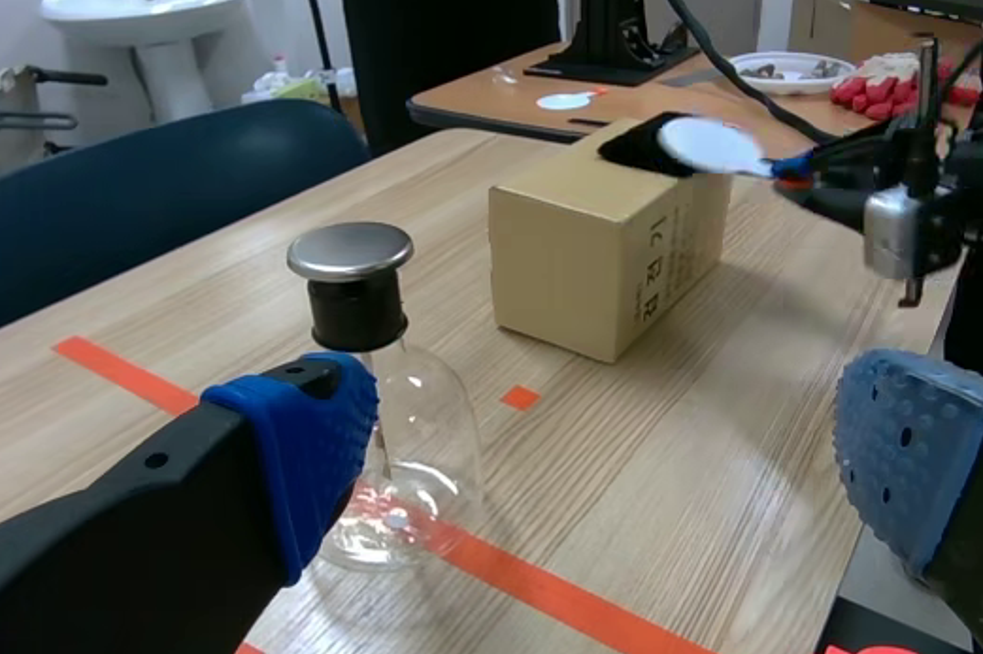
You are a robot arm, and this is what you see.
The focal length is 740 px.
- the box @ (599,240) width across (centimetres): 14.7
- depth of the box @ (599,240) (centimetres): 44.1
